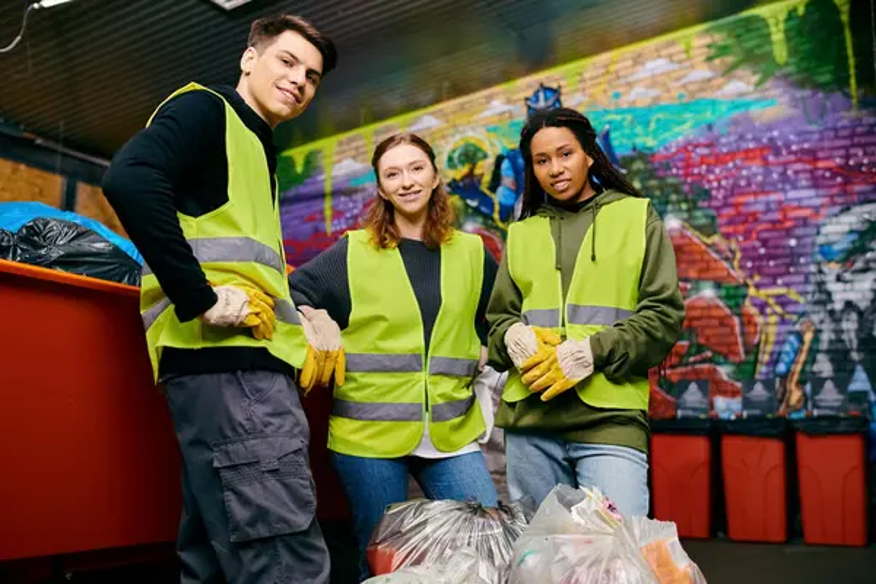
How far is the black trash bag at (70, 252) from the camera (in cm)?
217.0
